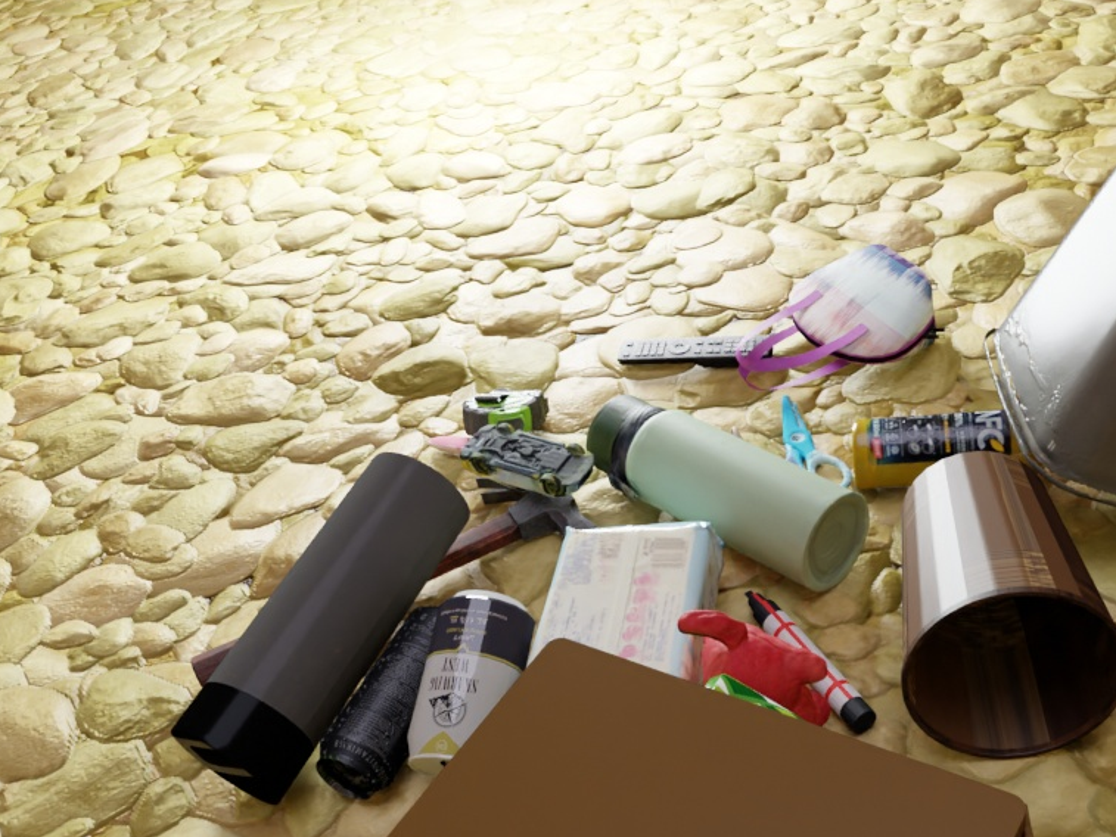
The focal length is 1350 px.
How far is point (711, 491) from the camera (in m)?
0.963
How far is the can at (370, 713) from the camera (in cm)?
90.1
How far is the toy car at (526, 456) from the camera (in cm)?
104.3
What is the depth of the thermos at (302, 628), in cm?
91.9
